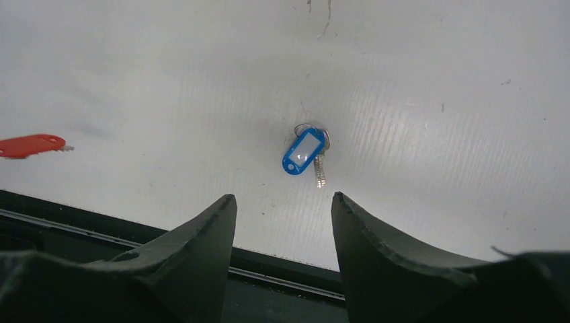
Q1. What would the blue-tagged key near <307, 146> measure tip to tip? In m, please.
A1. 0.048 m

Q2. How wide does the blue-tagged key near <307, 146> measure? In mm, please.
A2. 23 mm

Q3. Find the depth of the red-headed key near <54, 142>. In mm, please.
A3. 287 mm

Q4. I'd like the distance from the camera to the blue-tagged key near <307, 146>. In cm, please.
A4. 25.7 cm

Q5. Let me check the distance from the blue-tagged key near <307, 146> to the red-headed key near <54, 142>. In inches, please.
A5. 9.9 in

